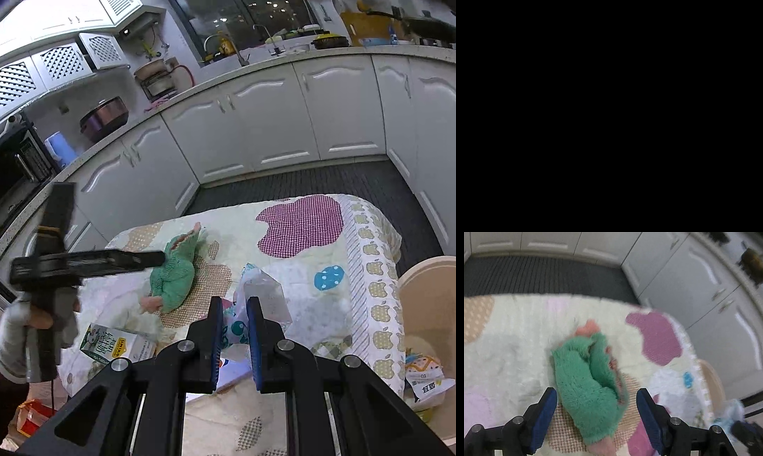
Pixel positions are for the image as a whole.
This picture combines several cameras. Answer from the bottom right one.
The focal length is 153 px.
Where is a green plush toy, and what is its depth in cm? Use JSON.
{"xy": [588, 383], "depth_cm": 13.5}
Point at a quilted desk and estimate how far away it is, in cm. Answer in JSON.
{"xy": [474, 353], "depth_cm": 13.8}
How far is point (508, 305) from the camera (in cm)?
17.9
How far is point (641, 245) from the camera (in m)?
0.97
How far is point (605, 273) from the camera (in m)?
1.19
